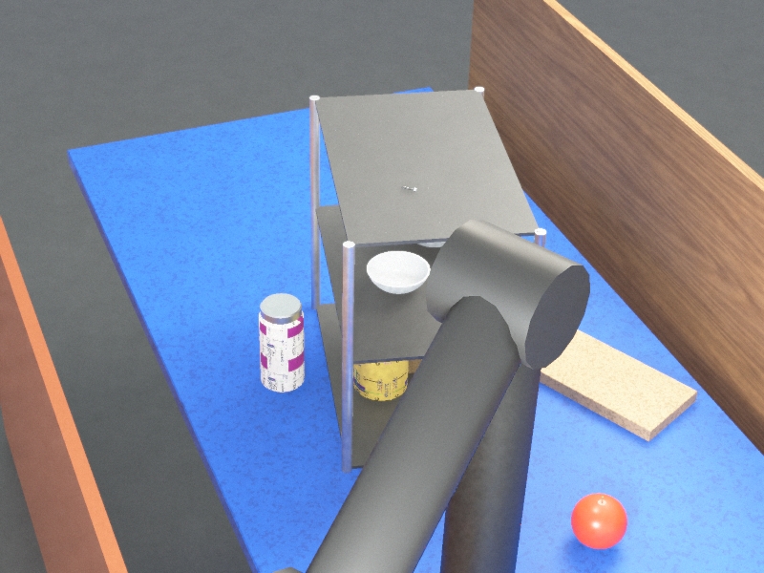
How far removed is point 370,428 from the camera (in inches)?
83.97

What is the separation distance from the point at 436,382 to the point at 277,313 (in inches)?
34.28

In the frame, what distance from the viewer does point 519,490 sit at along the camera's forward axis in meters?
1.466

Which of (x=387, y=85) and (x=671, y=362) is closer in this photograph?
(x=671, y=362)

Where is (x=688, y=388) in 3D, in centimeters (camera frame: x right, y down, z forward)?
(45.9, 15.3, 219.9)

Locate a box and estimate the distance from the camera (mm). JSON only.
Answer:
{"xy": [617, 386], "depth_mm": 2199}

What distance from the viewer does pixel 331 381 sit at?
221.8cm

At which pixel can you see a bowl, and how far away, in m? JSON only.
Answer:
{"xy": [398, 271], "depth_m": 2.119}

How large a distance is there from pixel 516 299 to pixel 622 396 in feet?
3.027

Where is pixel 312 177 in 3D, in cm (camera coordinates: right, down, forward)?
(-10.5, -16.6, 223.0)

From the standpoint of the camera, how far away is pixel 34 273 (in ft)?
11.695

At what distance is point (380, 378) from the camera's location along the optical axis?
7.056ft

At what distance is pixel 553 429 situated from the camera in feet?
7.047

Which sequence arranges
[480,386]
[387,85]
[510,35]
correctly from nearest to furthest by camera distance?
[480,386] → [510,35] → [387,85]

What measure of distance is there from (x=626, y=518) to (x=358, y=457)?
1.279 ft

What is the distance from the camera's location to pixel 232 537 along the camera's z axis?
112.46 inches

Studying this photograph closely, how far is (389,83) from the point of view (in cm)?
440.7

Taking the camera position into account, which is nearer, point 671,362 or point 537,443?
point 537,443

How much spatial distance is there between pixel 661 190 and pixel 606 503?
67.8 cm
